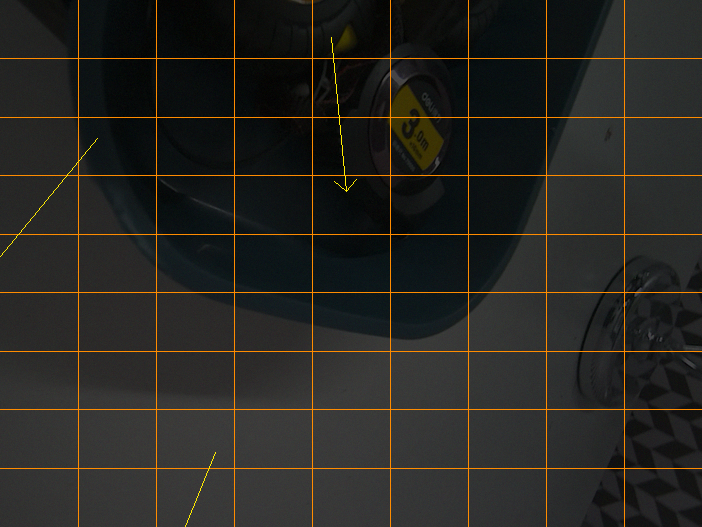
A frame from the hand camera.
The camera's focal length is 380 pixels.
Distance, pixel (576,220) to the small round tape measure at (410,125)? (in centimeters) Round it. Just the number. 25
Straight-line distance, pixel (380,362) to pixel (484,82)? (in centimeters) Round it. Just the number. 16
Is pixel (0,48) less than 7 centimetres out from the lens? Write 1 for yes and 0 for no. 0
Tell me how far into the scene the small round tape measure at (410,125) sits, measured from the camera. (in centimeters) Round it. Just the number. 14
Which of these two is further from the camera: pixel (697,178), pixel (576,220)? pixel (697,178)
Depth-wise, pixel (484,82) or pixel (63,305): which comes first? pixel (63,305)
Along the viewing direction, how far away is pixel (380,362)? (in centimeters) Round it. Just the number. 25
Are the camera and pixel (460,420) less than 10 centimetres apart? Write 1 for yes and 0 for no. 0
